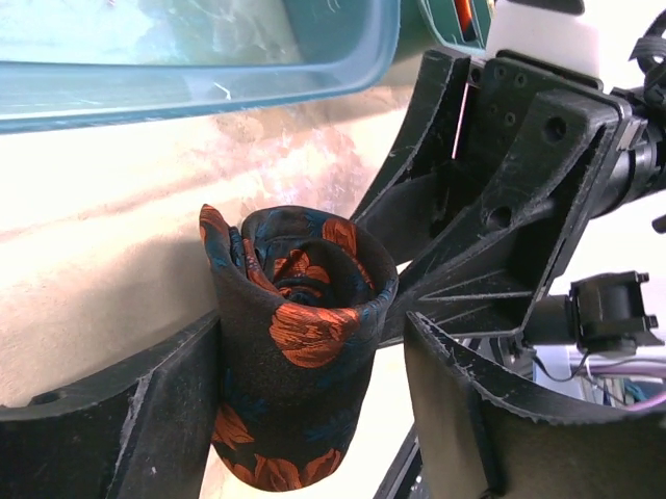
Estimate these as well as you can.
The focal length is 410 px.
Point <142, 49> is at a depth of 16.7 centimetres.
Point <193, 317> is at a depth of 16.9 centimetres.
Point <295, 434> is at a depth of 12.2 centimetres.
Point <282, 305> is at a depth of 10.1 centimetres.
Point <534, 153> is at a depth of 13.3 centimetres.
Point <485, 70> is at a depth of 16.2 centimetres.
